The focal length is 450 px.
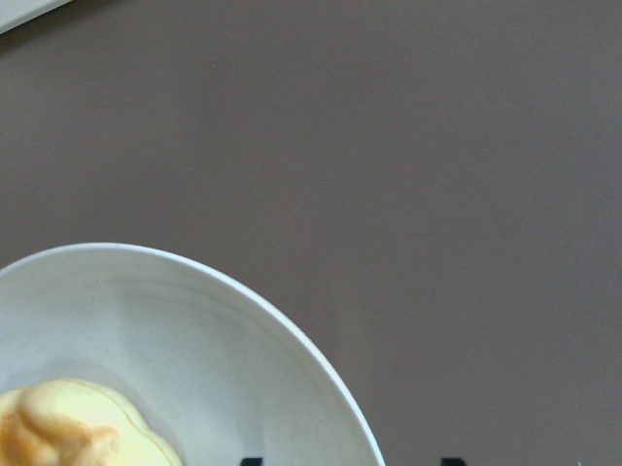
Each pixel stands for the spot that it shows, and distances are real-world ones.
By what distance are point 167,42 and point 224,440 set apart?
251 millimetres

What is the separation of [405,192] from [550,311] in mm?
100

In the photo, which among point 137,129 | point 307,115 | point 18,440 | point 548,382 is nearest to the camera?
point 18,440

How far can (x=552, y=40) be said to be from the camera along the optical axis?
0.239m

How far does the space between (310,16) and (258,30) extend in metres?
0.035

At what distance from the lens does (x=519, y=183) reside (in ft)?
0.797

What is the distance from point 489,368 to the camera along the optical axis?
0.811ft

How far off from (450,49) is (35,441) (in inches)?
10.98

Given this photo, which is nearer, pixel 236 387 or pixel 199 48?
pixel 236 387

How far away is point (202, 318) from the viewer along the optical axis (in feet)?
0.671

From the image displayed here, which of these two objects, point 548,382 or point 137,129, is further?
point 137,129

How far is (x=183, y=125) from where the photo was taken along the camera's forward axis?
0.984 feet

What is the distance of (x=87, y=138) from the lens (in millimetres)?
321

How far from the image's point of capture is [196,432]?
204 millimetres

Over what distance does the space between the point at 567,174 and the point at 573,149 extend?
0.52 inches

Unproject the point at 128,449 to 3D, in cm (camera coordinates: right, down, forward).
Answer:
(-7.5, 9.0, 18.4)

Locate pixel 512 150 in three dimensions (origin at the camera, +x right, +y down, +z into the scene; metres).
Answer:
(0.109, -0.044, 0.244)

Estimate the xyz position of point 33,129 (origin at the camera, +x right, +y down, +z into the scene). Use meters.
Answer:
(-0.208, -0.076, 0.334)

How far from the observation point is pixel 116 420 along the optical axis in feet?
0.623

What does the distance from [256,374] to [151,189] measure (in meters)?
0.163

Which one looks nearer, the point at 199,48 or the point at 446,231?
the point at 446,231

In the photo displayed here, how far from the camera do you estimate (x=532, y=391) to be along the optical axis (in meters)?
0.241

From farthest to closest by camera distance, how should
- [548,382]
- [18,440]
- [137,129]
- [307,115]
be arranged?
1. [137,129]
2. [307,115]
3. [548,382]
4. [18,440]
